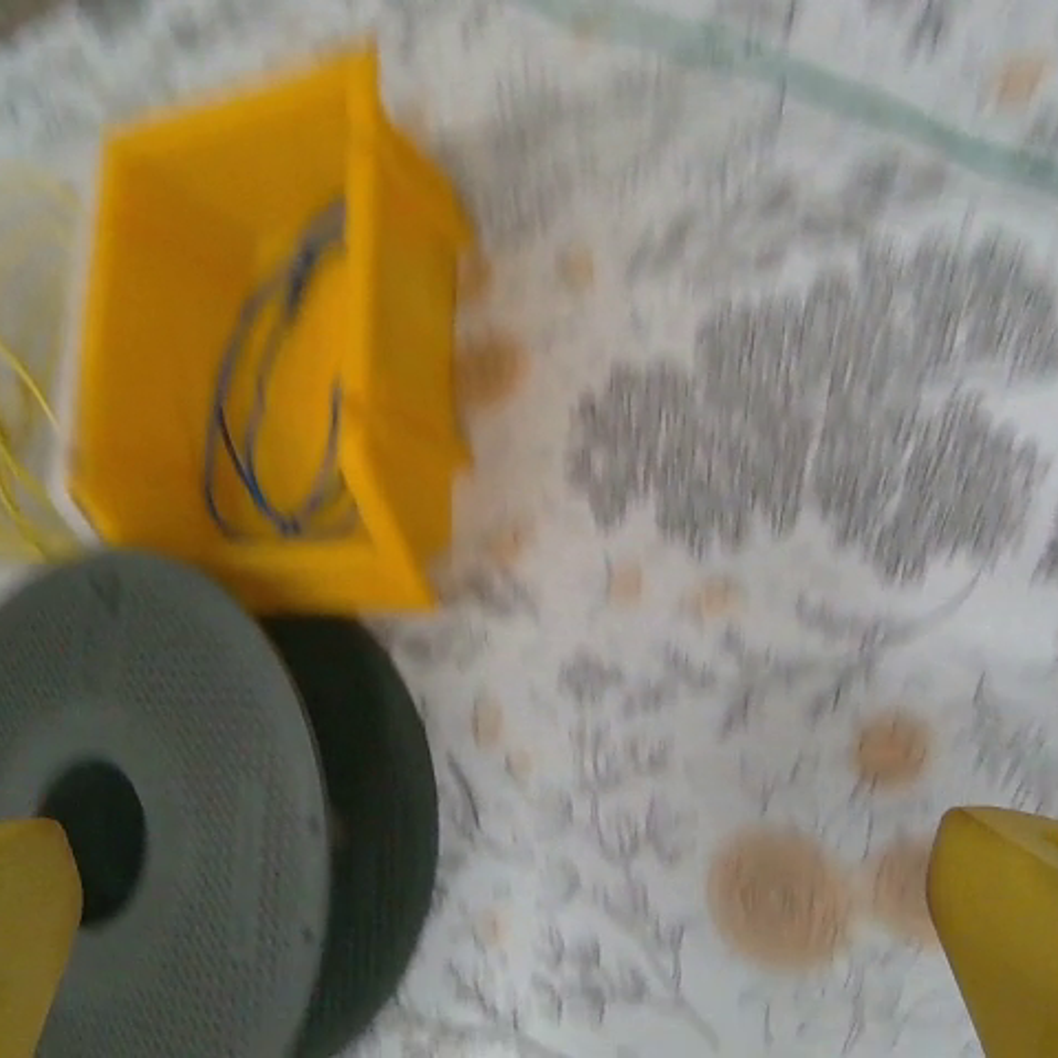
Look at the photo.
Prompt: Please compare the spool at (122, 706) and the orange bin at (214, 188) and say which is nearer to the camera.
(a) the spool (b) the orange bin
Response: (a) the spool

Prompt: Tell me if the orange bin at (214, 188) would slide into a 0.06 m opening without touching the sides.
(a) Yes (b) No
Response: (b) No

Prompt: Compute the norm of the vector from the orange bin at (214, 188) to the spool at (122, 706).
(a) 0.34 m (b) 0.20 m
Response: (b) 0.20 m

